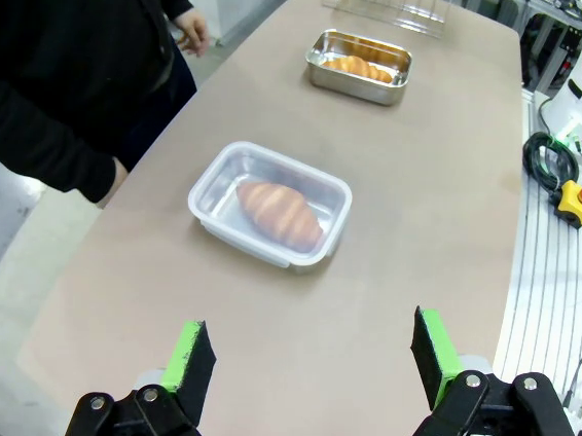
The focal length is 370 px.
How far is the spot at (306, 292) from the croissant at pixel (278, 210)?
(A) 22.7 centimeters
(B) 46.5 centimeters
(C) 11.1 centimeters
(C) 11.1 centimeters
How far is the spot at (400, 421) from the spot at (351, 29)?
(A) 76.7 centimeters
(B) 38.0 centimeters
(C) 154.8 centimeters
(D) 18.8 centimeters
(A) 76.7 centimeters
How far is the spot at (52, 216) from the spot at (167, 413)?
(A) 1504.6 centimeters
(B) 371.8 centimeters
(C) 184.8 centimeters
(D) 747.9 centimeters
(C) 184.8 centimeters
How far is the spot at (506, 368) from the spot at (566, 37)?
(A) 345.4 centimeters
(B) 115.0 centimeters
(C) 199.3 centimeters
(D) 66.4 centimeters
(C) 199.3 centimeters
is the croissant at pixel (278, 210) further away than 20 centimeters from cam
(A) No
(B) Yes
(B) Yes
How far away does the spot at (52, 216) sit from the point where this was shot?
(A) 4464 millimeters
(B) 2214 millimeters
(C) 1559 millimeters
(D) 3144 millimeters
(C) 1559 millimeters
